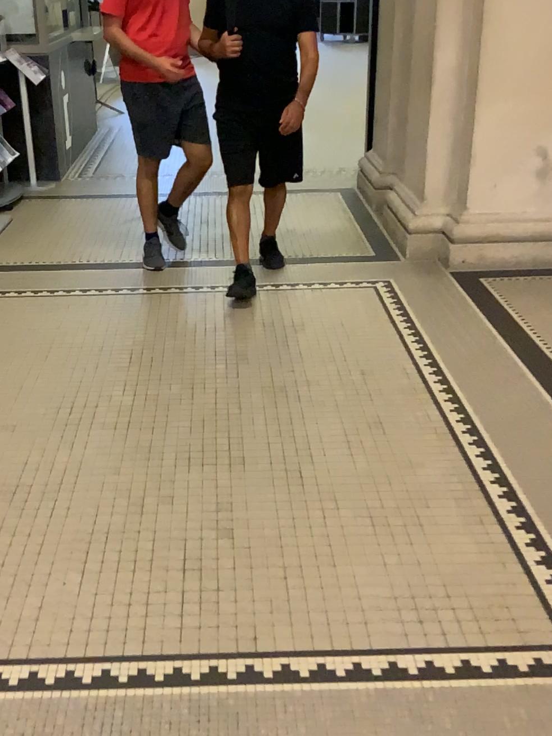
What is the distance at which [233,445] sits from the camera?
2.96 metres

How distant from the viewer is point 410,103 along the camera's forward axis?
491 centimetres

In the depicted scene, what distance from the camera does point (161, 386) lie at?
3.35 m

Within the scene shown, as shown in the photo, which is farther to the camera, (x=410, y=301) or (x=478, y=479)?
(x=410, y=301)

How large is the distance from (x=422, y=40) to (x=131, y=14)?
152 centimetres

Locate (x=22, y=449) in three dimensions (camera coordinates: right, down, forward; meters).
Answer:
(-0.83, 0.27, 2.91)

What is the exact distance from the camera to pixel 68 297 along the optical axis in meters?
4.27

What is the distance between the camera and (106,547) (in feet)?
8.00

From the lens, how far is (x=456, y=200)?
15.4 feet

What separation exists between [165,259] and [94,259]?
0.40 meters

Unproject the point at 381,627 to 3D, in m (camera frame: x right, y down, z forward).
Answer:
(0.24, 0.61, 2.15)

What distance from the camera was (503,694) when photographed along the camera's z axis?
6.43 ft

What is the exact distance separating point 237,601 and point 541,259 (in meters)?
3.00

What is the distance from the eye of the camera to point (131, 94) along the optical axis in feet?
14.6

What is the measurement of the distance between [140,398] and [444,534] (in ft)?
4.13

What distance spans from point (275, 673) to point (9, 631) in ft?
2.09

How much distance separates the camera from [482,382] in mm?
3381

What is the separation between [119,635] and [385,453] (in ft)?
3.71

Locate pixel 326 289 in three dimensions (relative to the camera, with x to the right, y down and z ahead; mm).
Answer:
(242, -383, 4357)
